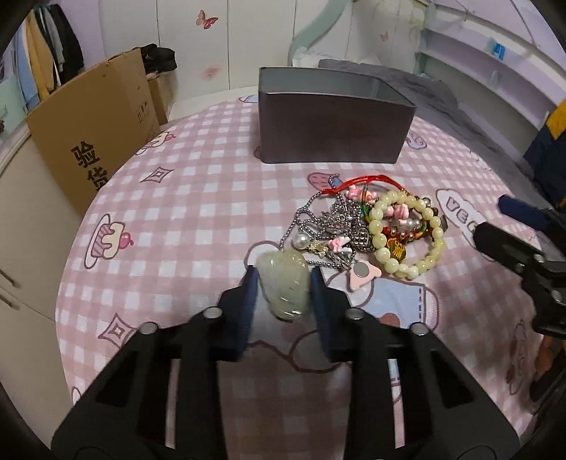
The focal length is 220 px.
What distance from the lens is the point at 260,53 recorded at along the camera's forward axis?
1033mm

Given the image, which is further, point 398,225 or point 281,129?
point 281,129

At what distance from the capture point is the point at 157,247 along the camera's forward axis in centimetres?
13.4

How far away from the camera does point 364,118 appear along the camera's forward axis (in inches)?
6.35

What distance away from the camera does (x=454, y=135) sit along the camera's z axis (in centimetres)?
70.9

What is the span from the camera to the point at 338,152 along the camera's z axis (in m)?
0.19

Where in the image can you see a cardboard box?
(96, 131)

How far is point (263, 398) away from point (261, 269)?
74 millimetres

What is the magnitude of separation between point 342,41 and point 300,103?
1.47m

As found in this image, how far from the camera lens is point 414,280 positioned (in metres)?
0.12

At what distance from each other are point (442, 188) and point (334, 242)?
0.15m

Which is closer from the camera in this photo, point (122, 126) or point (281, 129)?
point (281, 129)

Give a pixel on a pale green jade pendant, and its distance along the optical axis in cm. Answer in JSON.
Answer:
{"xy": [283, 287], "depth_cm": 11.5}

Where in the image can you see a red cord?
(361, 180)

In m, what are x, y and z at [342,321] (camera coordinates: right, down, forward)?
(0.023, 0.040, 0.076)

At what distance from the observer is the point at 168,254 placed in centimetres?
13.2

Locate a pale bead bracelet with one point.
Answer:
[377,241]

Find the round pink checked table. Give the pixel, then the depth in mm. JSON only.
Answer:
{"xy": [195, 212], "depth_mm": 154}

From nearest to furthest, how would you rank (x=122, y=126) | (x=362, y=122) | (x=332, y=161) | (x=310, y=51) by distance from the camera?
(x=362, y=122)
(x=332, y=161)
(x=122, y=126)
(x=310, y=51)

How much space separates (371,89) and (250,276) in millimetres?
249

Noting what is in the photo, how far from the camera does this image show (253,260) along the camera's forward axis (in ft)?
0.44

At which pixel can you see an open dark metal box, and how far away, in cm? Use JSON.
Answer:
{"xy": [333, 131], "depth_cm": 17.1}

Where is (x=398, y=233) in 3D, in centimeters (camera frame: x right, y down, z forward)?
(7.8, 1.1, 13.4)
